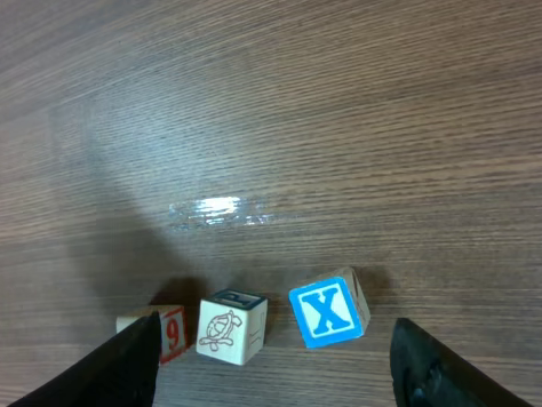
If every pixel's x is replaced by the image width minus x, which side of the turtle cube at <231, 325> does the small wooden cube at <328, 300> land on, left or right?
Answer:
left
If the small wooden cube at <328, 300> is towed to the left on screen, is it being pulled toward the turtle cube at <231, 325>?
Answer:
yes
